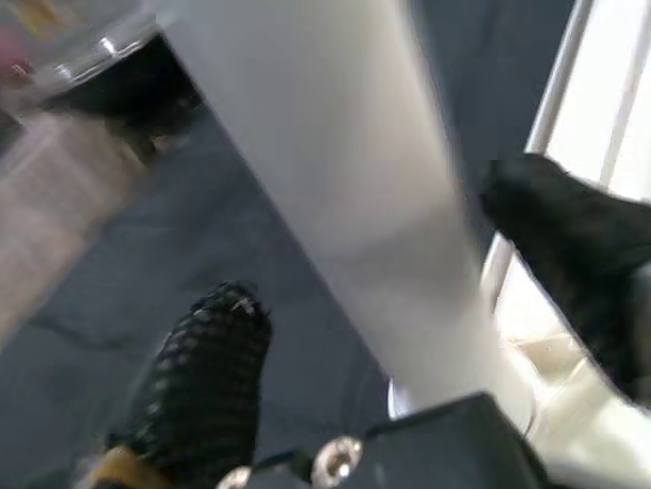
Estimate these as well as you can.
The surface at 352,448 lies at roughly 5 centimetres from the camera.
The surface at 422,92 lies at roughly 8 centimetres from the camera.
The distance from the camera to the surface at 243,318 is 9 centimetres.
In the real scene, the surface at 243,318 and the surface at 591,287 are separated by 7 centimetres, point to point.
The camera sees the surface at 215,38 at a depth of 6 centimetres.
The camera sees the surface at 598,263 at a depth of 7 centimetres.
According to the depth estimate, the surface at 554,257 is 8 centimetres from the camera.
